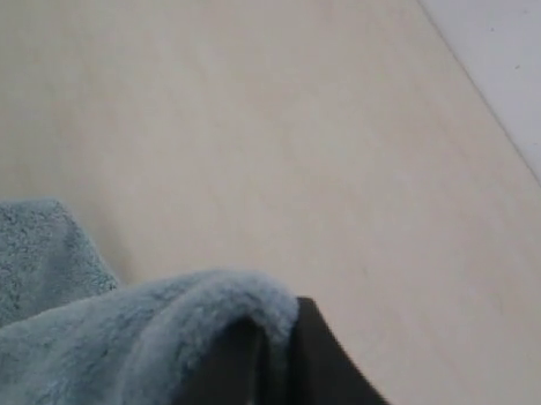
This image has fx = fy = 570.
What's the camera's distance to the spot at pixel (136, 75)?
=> 0.399 meters
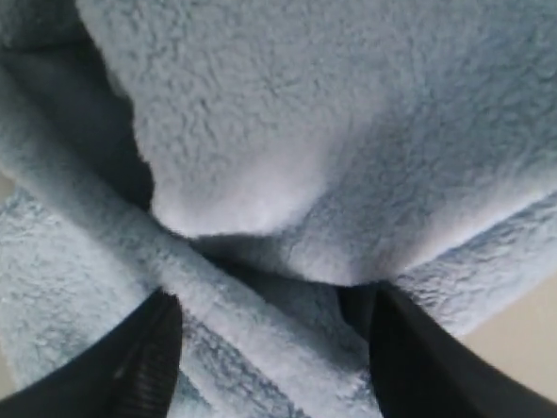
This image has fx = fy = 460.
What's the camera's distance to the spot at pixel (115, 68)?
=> 0.090 meters
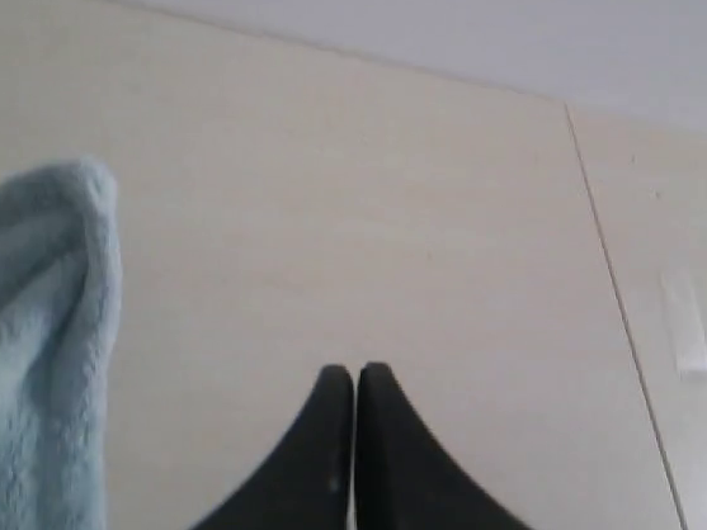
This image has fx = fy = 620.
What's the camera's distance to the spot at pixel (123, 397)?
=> 0.251 meters
